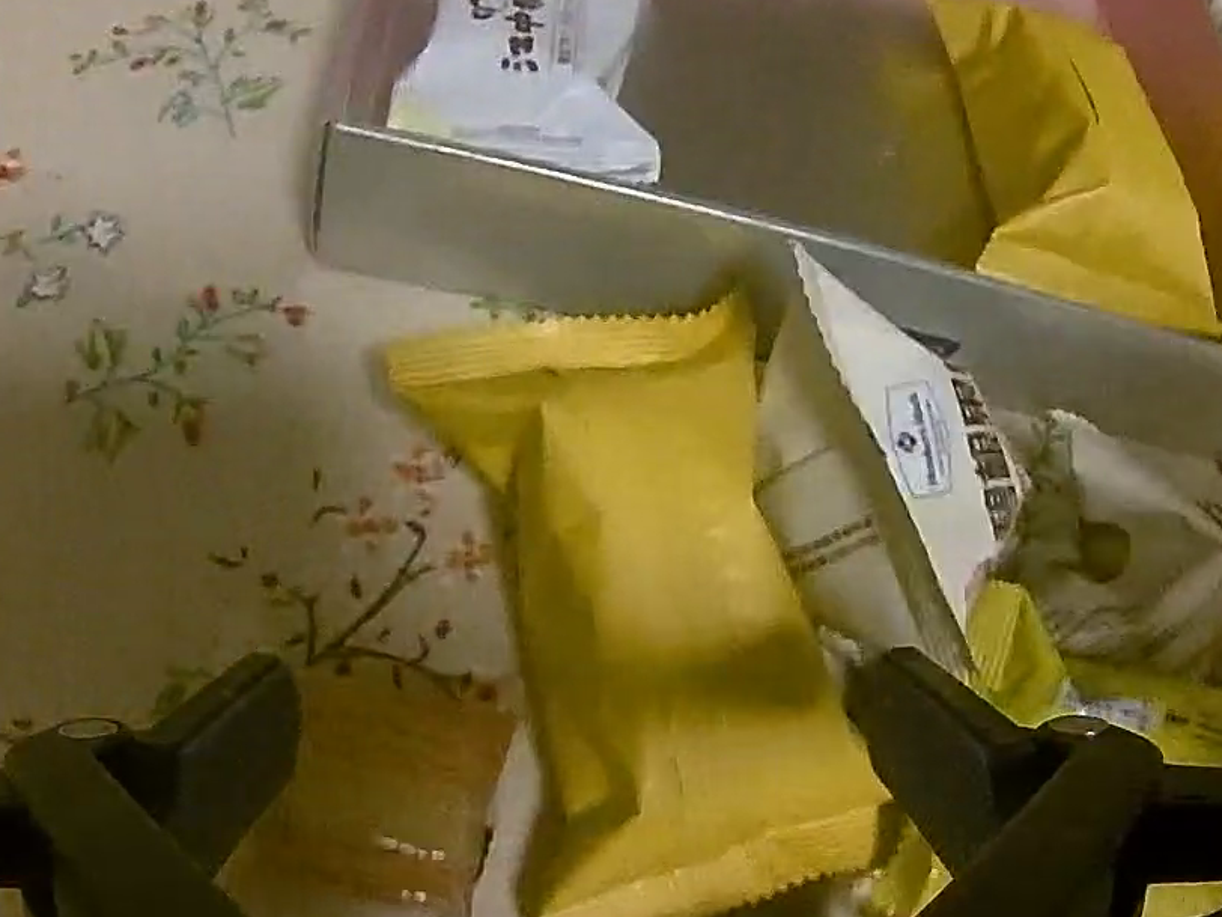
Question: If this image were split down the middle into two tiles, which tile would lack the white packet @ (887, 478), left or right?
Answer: Left

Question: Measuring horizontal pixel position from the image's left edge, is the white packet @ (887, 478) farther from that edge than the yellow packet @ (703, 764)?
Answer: Yes

